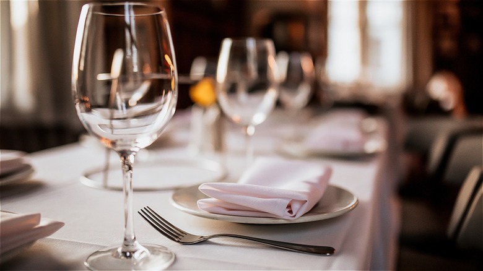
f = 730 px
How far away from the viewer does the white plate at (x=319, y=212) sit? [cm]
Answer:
71.1 cm
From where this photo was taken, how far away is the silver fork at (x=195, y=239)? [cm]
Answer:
67.2 cm
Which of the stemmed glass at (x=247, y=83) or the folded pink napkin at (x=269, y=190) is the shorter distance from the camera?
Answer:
The folded pink napkin
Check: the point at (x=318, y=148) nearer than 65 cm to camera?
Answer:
No
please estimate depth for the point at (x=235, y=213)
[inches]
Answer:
27.2 in
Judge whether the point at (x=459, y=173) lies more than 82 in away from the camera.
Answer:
No
